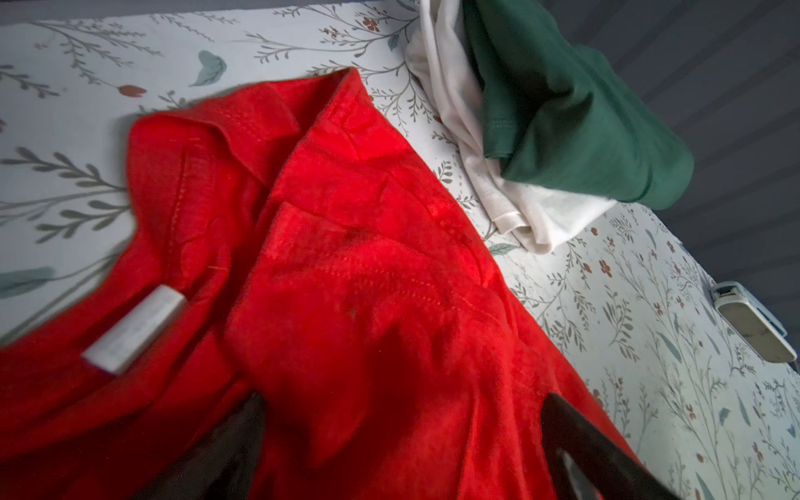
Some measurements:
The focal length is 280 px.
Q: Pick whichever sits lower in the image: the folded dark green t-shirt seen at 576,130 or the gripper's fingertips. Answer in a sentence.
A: In the image, the gripper's fingertips appear lower than the folded dark green t-shirt seen at 576,130.
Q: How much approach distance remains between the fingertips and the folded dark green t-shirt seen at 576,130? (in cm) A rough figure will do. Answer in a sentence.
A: The along-axis distance from the fingertips to the folded dark green t-shirt seen at 576,130 works out to 11 cm.
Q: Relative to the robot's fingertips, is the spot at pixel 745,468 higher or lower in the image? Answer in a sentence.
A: The spot at pixel 745,468 is lower in the image.
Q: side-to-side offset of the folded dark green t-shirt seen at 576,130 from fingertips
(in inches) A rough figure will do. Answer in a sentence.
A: Taken left-right from the claw, the folded dark green t-shirt seen at 576,130 is located 4 in to the right.
